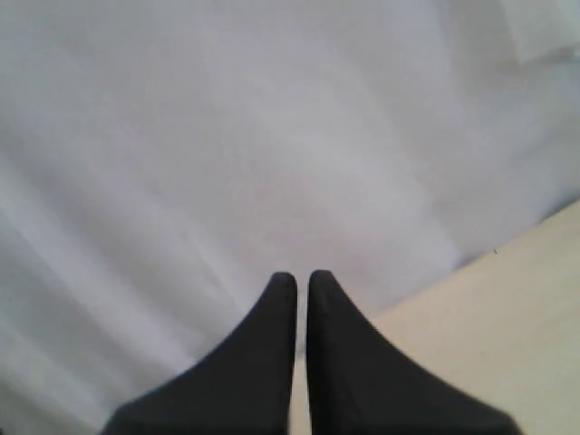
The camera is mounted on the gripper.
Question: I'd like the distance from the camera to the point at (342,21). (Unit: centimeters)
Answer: 49.5 centimeters

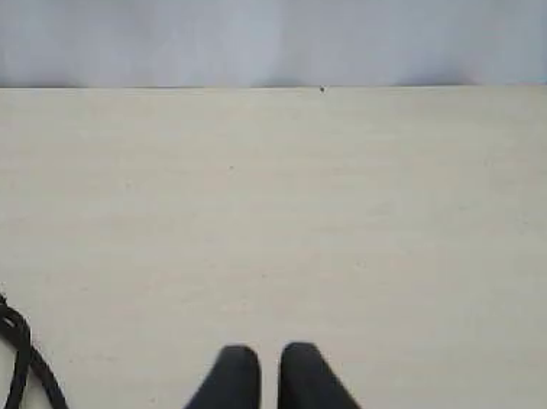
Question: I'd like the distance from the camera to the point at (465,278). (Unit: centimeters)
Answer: 46.9 centimeters

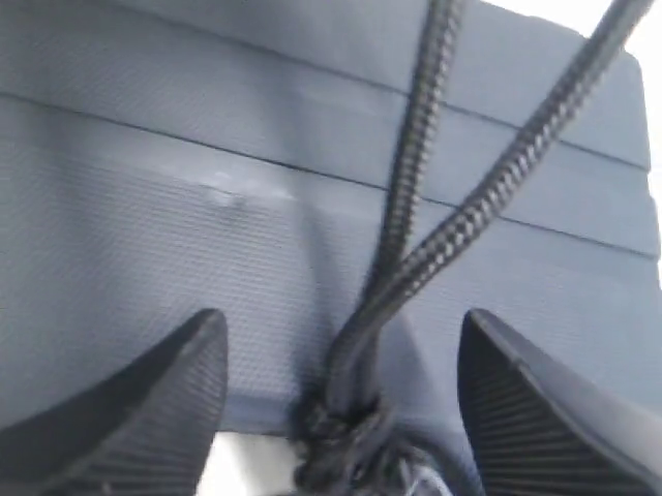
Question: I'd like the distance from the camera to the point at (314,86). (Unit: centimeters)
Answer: 16.2 centimeters

